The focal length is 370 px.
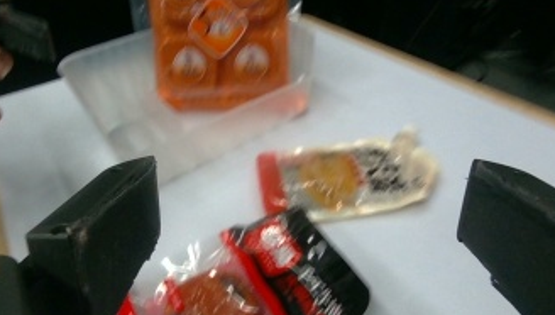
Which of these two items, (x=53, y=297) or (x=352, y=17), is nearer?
(x=53, y=297)

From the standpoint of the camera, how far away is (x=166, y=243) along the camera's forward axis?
29.8cm

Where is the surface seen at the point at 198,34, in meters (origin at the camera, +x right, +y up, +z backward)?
(-0.084, 0.131, -0.391)

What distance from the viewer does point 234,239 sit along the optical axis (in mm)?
282

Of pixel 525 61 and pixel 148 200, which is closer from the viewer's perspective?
pixel 148 200

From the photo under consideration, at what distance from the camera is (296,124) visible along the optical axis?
1.361 feet

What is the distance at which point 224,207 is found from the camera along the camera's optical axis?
32.5 centimetres

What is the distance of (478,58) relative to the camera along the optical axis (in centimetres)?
181.6

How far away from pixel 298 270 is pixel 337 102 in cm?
24.2

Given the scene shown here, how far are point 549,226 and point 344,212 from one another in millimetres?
243

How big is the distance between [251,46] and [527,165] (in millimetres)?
297

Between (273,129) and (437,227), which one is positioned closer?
(437,227)

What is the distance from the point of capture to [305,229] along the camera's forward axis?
0.915ft

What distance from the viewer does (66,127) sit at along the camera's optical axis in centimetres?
43.0

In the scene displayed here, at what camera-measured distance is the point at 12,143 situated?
0.411 meters

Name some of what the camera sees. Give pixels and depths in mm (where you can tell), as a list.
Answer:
- orange blister pack (217, 29): 390 mm
- pale sauce pouch (354, 176): 323 mm
- clear plastic tub (117, 105)

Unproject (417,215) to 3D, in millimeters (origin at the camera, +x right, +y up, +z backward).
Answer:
(117, -49, -309)

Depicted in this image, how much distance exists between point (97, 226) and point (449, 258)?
0.897ft
